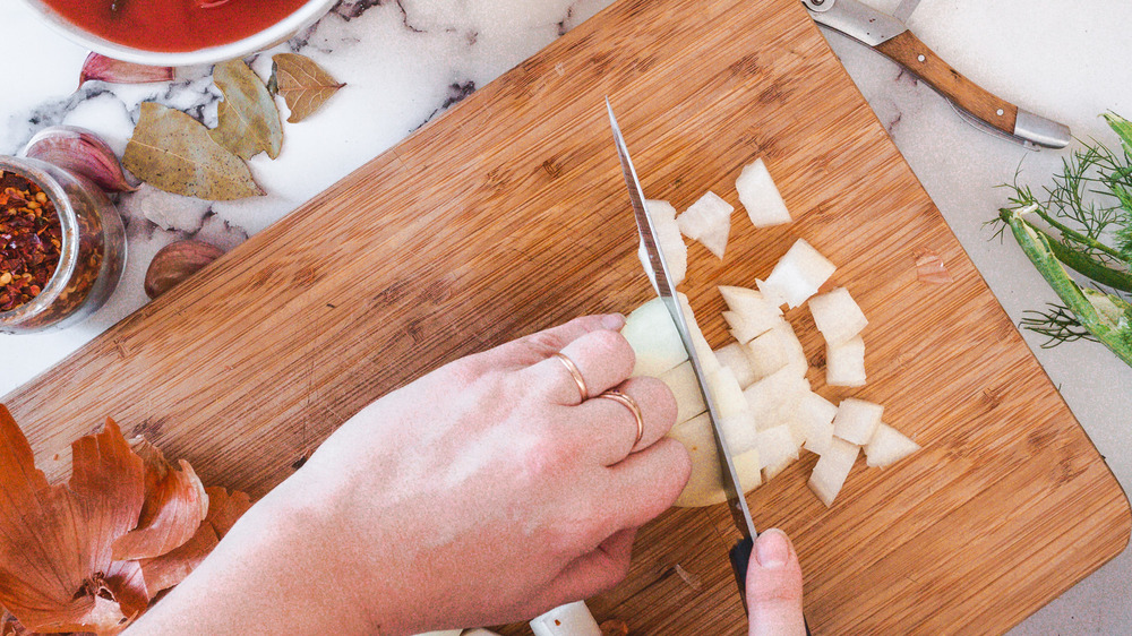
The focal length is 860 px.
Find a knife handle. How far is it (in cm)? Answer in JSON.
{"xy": [950, 82], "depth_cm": 33.4}
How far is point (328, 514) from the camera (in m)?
0.254
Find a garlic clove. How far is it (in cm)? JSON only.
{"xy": [79, 155], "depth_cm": 33.2}
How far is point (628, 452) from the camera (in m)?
0.264
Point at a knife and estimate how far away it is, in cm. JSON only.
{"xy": [674, 307], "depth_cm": 28.7}
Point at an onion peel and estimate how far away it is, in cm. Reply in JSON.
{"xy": [163, 507], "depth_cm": 29.9}
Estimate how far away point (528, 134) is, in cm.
31.5
